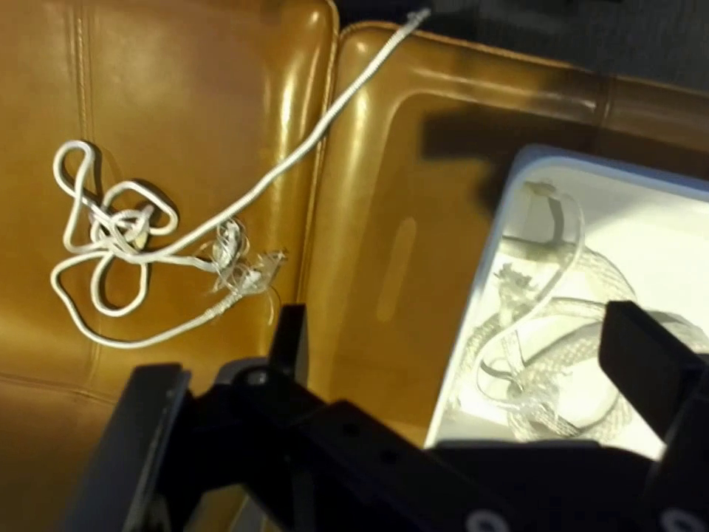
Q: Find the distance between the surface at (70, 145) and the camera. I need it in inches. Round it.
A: The camera is 20 inches from the surface at (70, 145).
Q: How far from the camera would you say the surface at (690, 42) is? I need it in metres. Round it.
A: That's 1.05 metres.
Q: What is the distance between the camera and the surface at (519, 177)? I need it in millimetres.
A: Roughly 311 millimetres from the viewpoint.
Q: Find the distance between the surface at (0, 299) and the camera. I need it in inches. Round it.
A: It's roughly 22 inches from the lens.
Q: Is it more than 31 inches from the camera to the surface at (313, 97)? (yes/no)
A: No
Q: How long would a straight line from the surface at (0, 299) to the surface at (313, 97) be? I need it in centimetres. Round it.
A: I'd say 39 centimetres.
